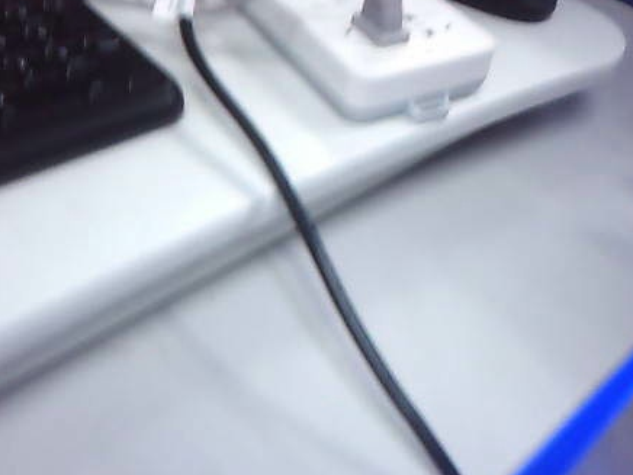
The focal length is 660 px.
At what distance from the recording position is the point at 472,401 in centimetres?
27.6

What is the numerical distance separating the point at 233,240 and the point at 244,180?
2.7 cm

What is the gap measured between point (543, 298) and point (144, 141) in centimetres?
20.2

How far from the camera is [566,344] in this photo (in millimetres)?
304

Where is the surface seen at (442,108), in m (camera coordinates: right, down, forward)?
(0.062, -0.064, 0.330)

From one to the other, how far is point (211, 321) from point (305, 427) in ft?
0.207

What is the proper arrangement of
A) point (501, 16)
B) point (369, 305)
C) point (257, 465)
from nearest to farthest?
point (257, 465)
point (369, 305)
point (501, 16)

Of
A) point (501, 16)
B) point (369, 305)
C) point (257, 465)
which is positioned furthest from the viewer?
point (501, 16)

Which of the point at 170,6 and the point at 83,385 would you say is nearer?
the point at 83,385

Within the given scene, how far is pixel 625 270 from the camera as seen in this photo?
13.63 inches

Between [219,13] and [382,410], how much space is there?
0.237m

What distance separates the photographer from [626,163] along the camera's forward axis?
0.420m

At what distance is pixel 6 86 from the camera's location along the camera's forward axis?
26.6cm

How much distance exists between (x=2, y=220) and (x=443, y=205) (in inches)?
8.74

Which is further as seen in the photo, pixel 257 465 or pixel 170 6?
pixel 170 6

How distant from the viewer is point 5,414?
23.9 centimetres

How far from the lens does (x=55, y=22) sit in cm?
29.7

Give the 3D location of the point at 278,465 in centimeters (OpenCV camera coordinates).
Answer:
(-1.4, 8.5, 24.2)

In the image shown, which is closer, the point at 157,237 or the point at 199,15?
the point at 157,237

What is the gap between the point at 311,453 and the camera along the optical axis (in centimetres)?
24.7

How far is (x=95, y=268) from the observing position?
0.236m

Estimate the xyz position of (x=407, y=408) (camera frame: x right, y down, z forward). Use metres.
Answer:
(0.035, 0.066, 0.250)

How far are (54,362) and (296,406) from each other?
3.83 inches
